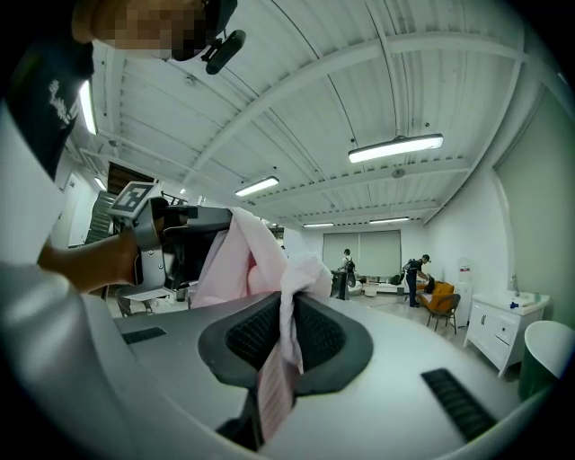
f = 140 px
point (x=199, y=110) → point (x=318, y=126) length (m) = 1.62
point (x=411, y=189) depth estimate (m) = 2.49
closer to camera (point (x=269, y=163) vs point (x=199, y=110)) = point (x=199, y=110)
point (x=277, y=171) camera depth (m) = 2.63
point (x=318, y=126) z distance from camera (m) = 1.53
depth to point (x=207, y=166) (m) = 2.55
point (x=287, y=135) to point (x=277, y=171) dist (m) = 0.93
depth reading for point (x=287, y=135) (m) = 1.74
